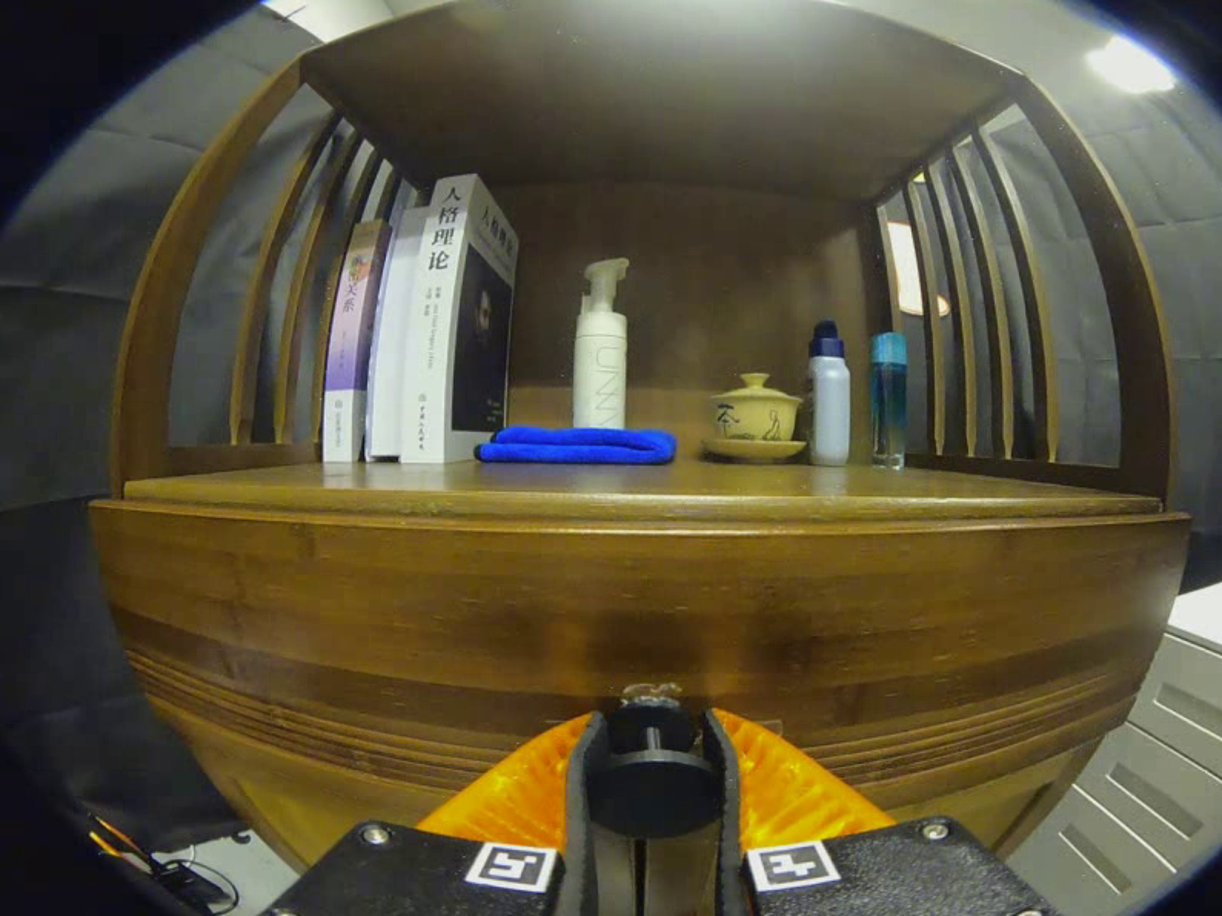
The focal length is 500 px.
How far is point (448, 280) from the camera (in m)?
0.307
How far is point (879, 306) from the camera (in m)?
0.481
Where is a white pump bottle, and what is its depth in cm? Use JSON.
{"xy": [601, 325], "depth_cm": 38.3}
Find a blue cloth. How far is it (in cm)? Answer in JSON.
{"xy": [526, 444], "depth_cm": 35.3}
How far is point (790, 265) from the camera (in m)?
0.476
